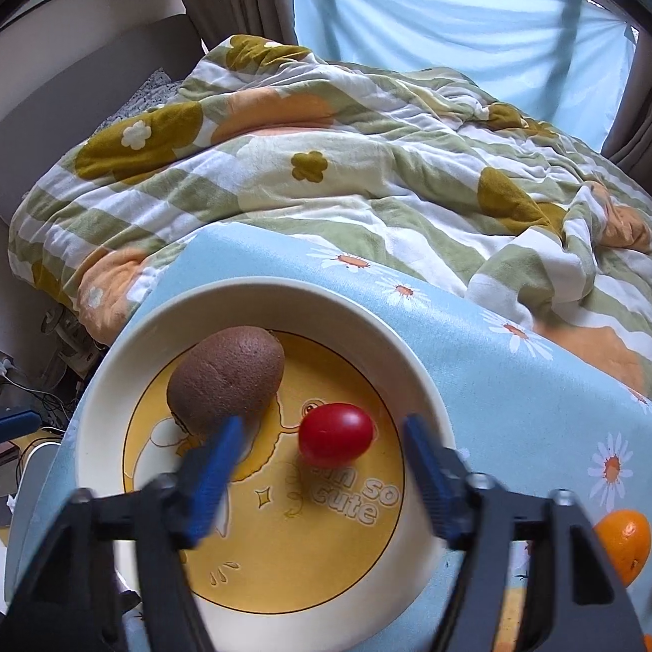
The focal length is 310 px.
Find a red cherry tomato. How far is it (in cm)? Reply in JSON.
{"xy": [336, 433], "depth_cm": 12.8}
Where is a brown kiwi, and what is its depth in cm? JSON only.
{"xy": [230, 374], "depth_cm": 13.3}
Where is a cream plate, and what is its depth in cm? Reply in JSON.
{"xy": [311, 557], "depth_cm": 12.7}
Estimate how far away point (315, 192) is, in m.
0.49
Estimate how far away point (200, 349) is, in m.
0.14
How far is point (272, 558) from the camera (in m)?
0.13
